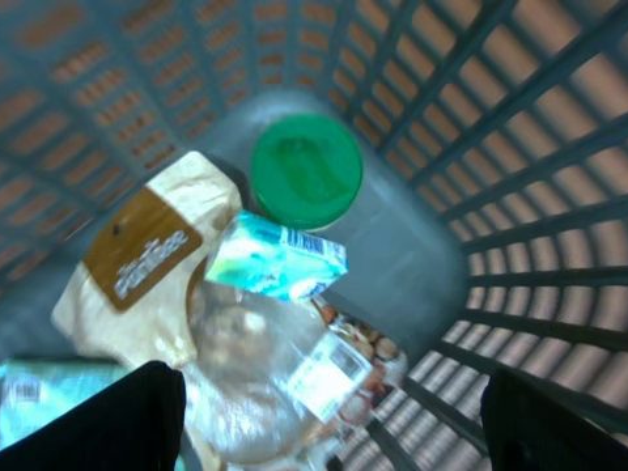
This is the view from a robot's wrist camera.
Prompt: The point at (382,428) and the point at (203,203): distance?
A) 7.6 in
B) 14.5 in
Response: A

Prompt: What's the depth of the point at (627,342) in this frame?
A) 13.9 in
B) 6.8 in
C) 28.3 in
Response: B

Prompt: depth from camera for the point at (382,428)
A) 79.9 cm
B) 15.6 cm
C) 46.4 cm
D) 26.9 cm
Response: D

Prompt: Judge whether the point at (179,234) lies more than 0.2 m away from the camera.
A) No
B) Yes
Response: B

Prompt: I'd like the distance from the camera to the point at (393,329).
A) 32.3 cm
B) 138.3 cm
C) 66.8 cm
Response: A

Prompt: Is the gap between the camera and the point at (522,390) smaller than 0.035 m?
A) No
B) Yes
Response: A

